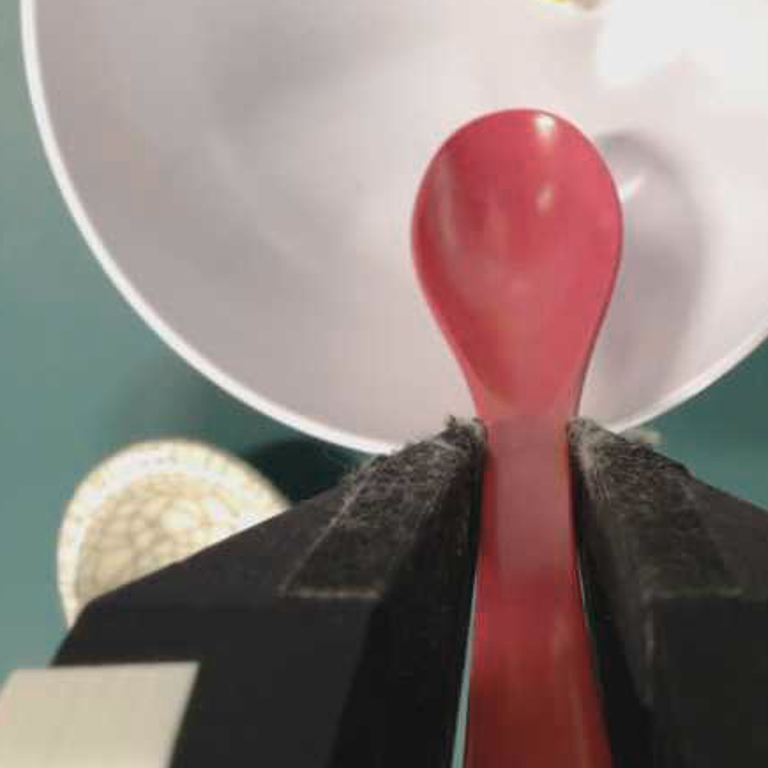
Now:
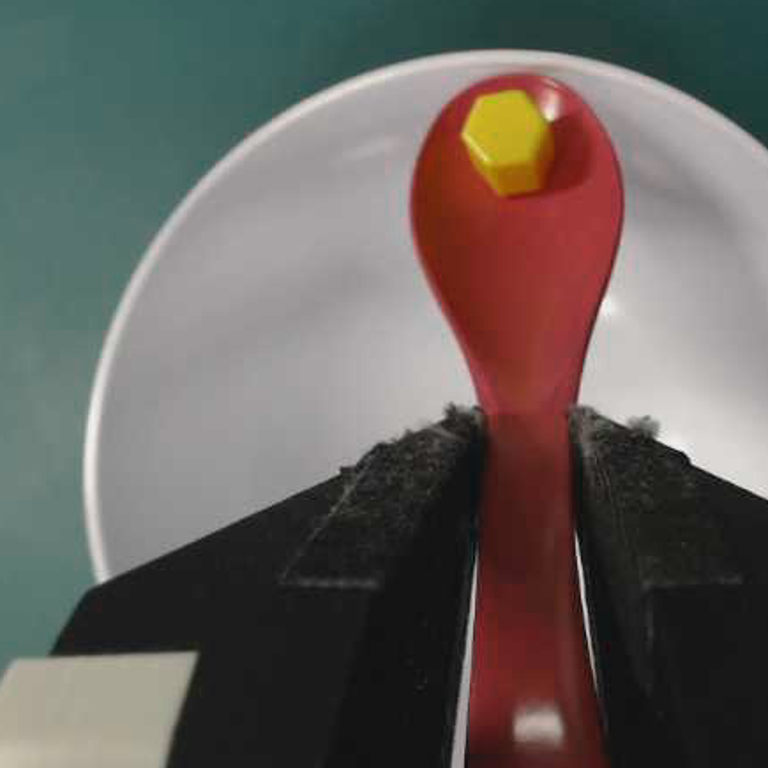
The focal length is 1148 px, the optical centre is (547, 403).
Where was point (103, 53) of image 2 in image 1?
out of view
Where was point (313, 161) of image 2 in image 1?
out of view
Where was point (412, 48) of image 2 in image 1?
out of view
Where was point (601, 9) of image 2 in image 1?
out of view
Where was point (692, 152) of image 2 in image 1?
out of view
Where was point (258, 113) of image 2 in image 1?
out of view
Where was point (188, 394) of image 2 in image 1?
out of view
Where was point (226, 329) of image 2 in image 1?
out of view
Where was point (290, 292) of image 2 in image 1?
out of view
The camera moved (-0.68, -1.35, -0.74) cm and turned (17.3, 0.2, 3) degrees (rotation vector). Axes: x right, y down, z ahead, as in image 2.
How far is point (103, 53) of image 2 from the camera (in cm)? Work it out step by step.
Match in image 1: out of view, so can't triangulate
Depth ≈ 30.2 cm
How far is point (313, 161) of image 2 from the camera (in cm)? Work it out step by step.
Match in image 1: out of view, so can't triangulate
Depth ≈ 23.0 cm
